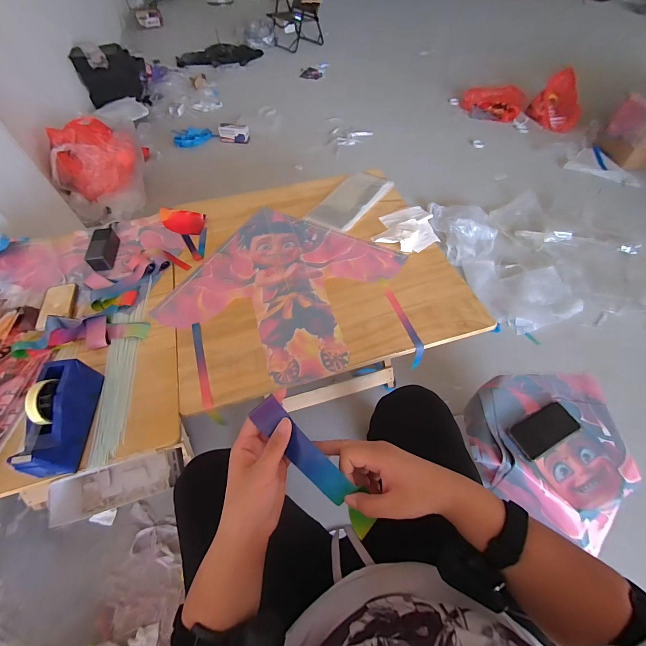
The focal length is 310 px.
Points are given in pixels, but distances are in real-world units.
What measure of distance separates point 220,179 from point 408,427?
2.02 m

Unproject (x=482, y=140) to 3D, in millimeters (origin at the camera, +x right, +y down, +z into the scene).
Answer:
(1038, -1188, 2004)

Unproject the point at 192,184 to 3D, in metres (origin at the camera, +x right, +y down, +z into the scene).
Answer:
(-0.854, -0.909, 2.010)

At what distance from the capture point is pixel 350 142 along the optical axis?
2.16 m

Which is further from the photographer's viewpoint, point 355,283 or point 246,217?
point 246,217

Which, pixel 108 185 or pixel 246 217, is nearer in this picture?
pixel 246 217

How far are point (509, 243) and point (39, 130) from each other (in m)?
2.52

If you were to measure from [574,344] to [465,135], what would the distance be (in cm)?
157.9

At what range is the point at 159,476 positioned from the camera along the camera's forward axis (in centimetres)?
68.7

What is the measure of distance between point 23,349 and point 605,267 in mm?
2218

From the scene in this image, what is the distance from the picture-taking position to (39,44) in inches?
63.97

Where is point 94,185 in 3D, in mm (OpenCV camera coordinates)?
(-1266, -763, 1702)

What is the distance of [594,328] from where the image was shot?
1290mm

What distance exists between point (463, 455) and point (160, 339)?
0.72 meters

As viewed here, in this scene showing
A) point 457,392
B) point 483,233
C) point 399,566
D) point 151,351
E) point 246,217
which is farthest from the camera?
point 483,233

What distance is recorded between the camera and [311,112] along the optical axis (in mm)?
2420

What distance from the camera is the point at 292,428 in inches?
14.30

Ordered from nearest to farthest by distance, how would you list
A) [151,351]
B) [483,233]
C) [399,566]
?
1. [399,566]
2. [151,351]
3. [483,233]

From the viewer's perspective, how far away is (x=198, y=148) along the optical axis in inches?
86.25

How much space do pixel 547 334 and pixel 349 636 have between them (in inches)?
55.65

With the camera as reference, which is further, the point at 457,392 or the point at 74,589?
the point at 457,392

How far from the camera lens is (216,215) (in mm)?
1003

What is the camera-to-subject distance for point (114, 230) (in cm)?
96.0
